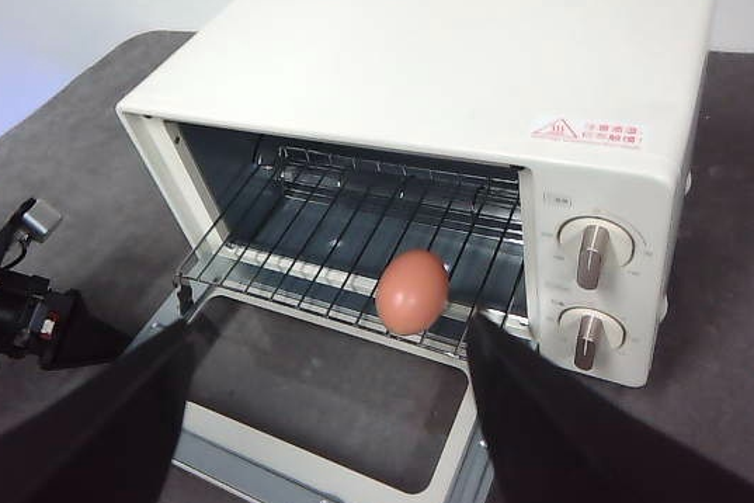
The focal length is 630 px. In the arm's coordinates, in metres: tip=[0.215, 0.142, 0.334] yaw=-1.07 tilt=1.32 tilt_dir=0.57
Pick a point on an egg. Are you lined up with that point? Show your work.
Egg: pixel (413, 291)
Going straight down, the gripper lands: below the picture
Error right in the picture ≈ 0.000 m
Error up in the picture ≈ 0.196 m
Picture right, in the arm's axes = (cos(yaw), sin(yaw)) = (cos(-1.07), sin(-1.07)) = (0.480, -0.877)
Picture up, in the arm's axes = (-sin(yaw), cos(yaw)) = (0.877, 0.480)
Move = error right × picture right + error up × picture up = 0.000 × (0.480, -0.877) + 0.196 × (0.877, 0.480) = (0.172, 0.094) m
Target = tip + move = (0.215, 0.142) + (0.172, 0.094) = (0.387, 0.236) m
Distance to move = √(0.172² + 0.094²) = 0.196 m
Lined up (within 0.02 m)? 0.196 ≥ 0.02, so no
